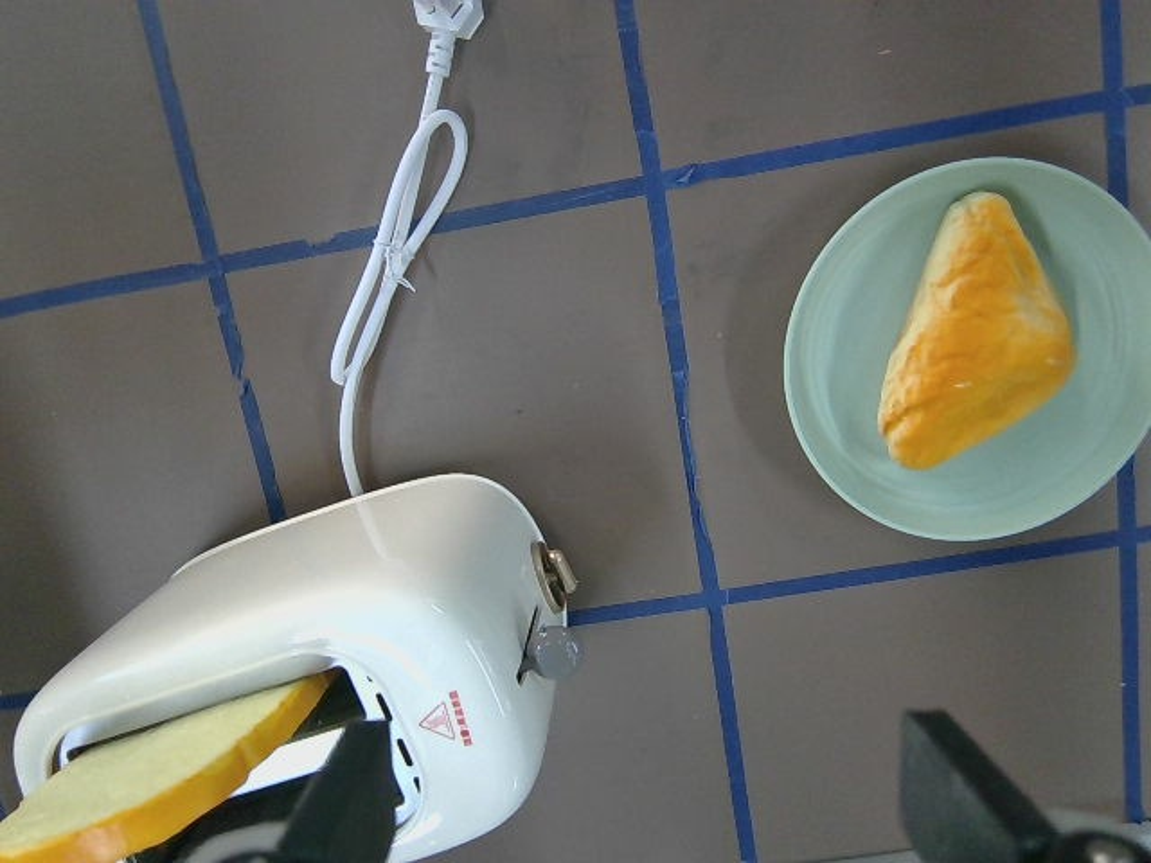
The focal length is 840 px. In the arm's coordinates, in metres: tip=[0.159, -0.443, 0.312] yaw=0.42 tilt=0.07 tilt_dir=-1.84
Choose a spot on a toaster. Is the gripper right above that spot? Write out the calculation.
Toaster: pixel (421, 592)
Spot straight below the gripper: (626, 440)
Gap right in the picture ≈ -0.084 m
Gap up in the picture ≈ -0.034 m
Picture right, in the arm's axes = (cos(yaw), sin(yaw)) = (cos(0.42), sin(0.42)) = (0.913, 0.408)
Picture up, in the arm's axes = (-sin(yaw), cos(yaw)) = (-0.408, 0.913)
Move = gap right × picture right + gap up × picture up = -0.084 × (0.913, 0.408) + (-0.034) × (-0.408, 0.913) = (-0.063, -0.065) m
New position = tip + move = (0.159, -0.443) + (-0.063, -0.065) = (0.096, -0.508) m
Length of the move = √((-0.063)² + (-0.065)²) = 0.091 m
Lined up (within 0.02 m)? 0.091 ≥ 0.02, so no
